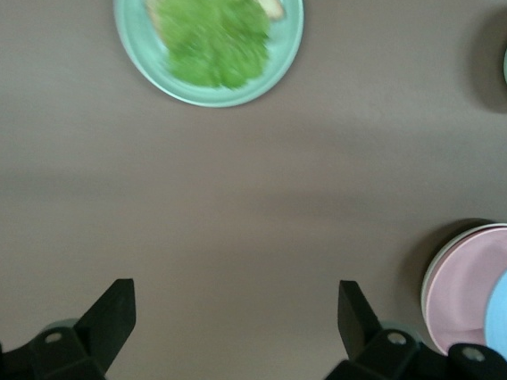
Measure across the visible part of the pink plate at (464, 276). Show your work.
Actual span ≈ 17.9 cm
Edges: (435, 342), (503, 226)
Span in pixels = √((503 − 435)² + (342 − 226)²) = 134 px
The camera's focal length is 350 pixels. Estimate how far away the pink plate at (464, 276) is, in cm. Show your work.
Distance from the camera = focal length × actual span / span in pixels = 350 × 17.9 / 134 = 46.8 cm
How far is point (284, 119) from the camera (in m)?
0.425
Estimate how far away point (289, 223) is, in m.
0.449
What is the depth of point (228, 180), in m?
0.431
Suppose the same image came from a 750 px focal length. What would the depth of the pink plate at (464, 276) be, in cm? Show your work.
Distance from the camera = focal length × actual span / span in pixels = 750 × 17.9 / 134 = 100.2 cm
